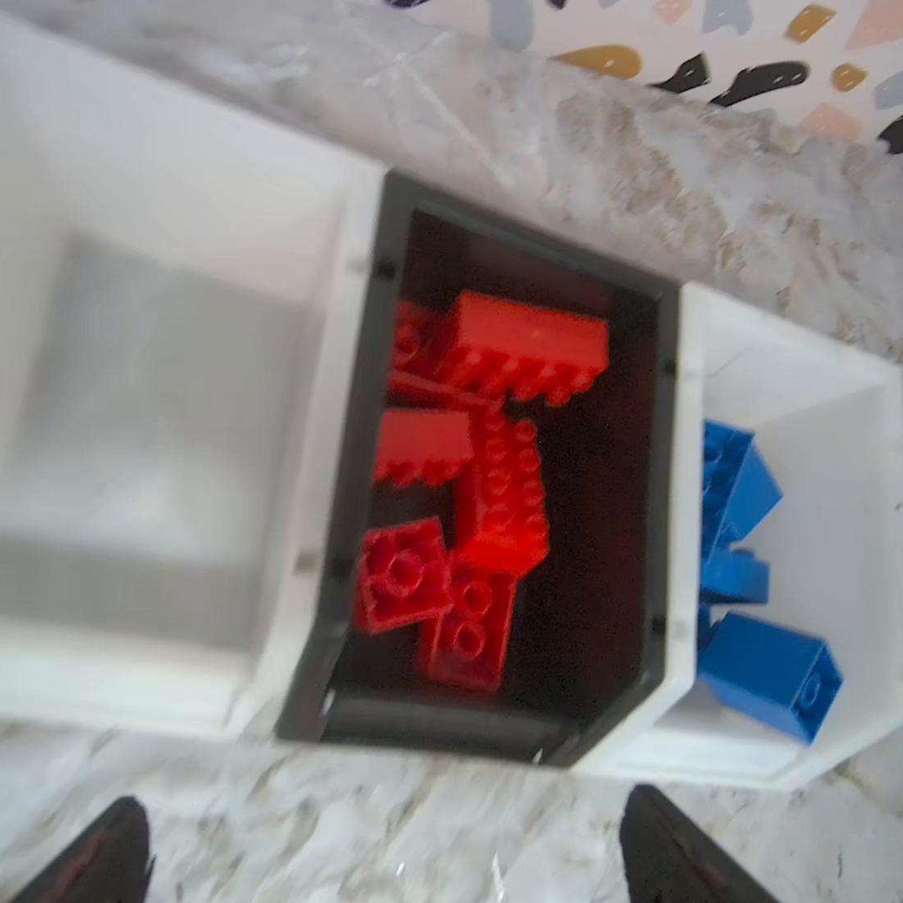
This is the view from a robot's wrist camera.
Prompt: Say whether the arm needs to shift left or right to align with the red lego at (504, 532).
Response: right

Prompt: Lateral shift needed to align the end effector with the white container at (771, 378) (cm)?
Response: 17.8 cm right

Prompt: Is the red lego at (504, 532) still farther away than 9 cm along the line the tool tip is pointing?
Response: yep

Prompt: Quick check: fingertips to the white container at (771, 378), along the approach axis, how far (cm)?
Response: about 18.2 cm

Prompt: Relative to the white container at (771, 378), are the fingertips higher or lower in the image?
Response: lower

